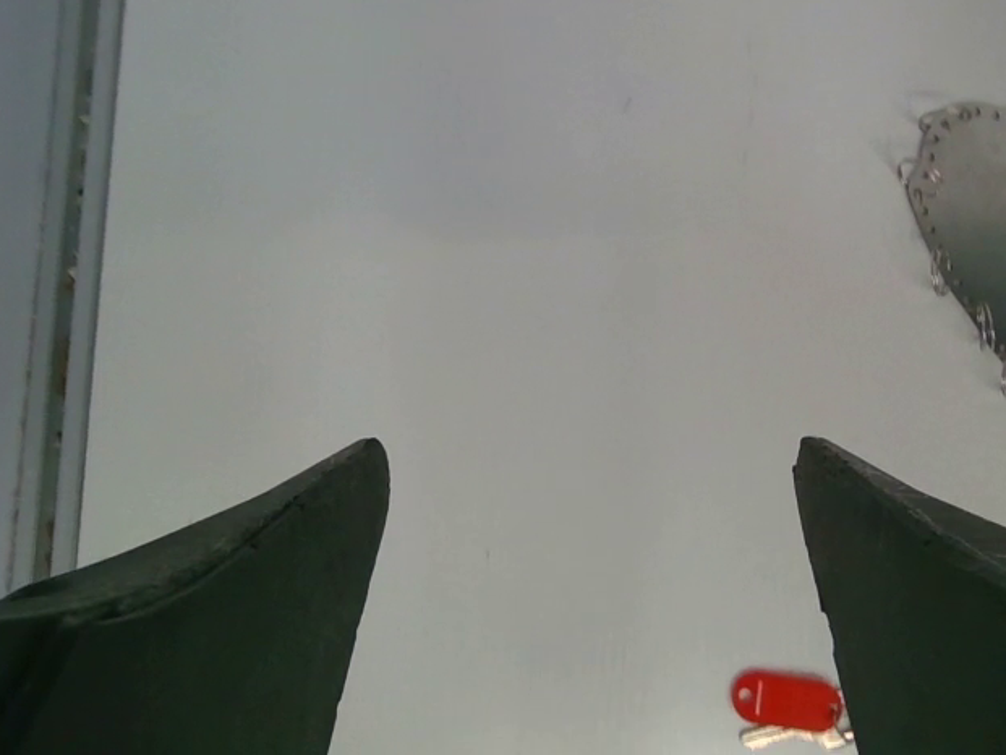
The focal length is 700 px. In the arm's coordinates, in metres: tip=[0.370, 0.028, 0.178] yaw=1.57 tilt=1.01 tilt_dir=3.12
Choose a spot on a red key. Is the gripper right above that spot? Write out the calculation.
Red key: pixel (783, 699)
Going straight down, the gripper lands at: (582, 454)
Offset right in the image ≈ 0.089 m
Offset up in the image ≈ -0.109 m
Image right, in the arm's axes = (cos(yaw), sin(yaw)) = (cos(1.57), sin(1.57)) = (0.001, 1.000)
Image up, in the arm's axes = (-sin(yaw), cos(yaw)) = (-1.000, 0.001)
Move = offset right · image right + offset up · image up = 0.089 · (0.001, 1.000) + (-0.109) · (-1.000, 0.001) = (0.109, 0.089) m
New position = tip + move = (0.370, 0.028) + (0.109, 0.089) = (0.479, 0.117) m
Distance to move = √(0.109² + 0.089²) = 0.141 m
Lined up (within 0.02 m)? 0.141 ≥ 0.02, so no
